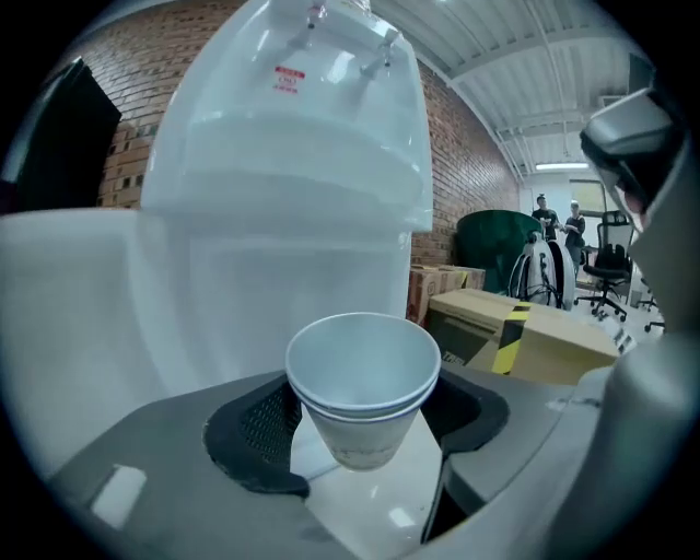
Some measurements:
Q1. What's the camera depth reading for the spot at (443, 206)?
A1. 108.5 cm.

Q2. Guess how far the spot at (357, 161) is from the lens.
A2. 14.1 cm.

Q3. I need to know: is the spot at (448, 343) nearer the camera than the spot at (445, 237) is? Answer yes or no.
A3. Yes.

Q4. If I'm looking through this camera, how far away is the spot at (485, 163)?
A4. 145.1 cm.

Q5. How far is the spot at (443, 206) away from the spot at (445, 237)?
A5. 24.2 cm.

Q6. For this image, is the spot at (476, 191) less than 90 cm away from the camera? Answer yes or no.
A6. No.

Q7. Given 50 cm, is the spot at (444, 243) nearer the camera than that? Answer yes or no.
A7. No.

